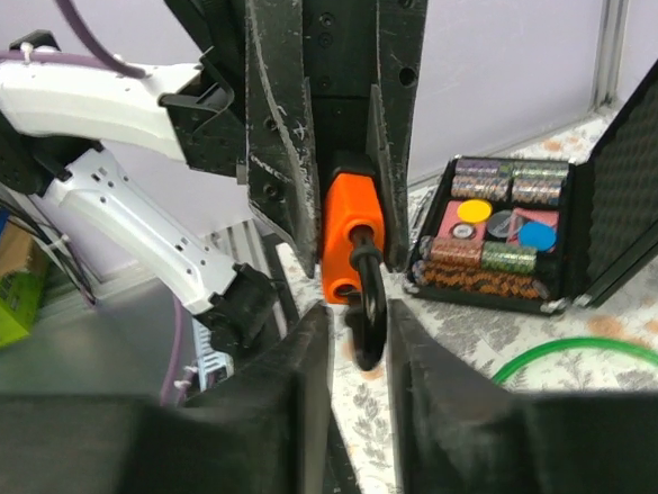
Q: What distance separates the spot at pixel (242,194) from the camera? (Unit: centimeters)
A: 86.1cm.
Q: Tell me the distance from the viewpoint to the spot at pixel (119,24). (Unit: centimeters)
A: 64.5cm.
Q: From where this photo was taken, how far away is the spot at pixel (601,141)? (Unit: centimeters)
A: 69.0cm.
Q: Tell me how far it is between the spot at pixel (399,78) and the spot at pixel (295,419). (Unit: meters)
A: 0.159m.
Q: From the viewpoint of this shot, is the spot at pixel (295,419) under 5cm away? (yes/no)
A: No.
